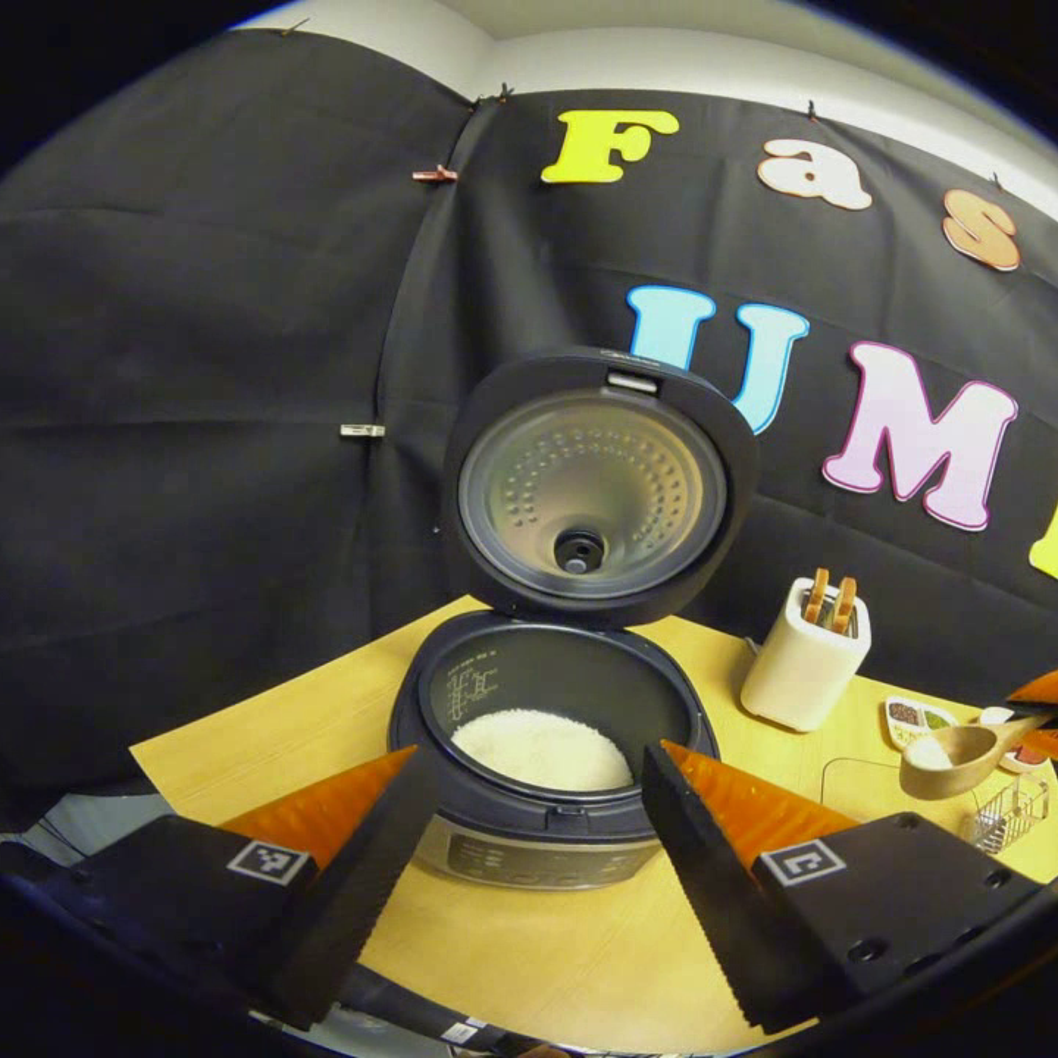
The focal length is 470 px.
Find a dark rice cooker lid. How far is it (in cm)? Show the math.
Position in the image: (603, 450)
Edge pixels: (444, 466), (745, 509)
Span in pixels = √((745 - 444)² + (509 - 466)²) = 304 px
Physical span ≈ 22.9 cm
Distance = focal length × physical span / span in pixels = 470 × 22.9 / 304 = 35.4 cm
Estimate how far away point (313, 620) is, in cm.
94.8
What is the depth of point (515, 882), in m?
0.239
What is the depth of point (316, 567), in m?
0.930
